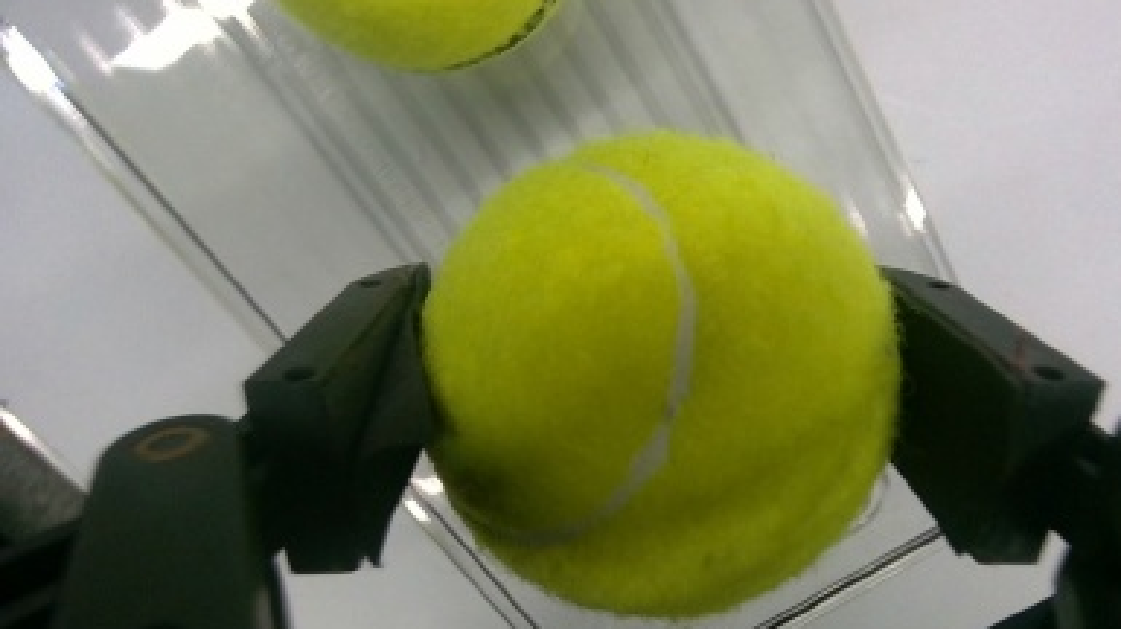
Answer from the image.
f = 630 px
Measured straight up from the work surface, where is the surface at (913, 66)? Approximately 0.0 inches.
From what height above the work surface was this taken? Approximately 6.7 inches.
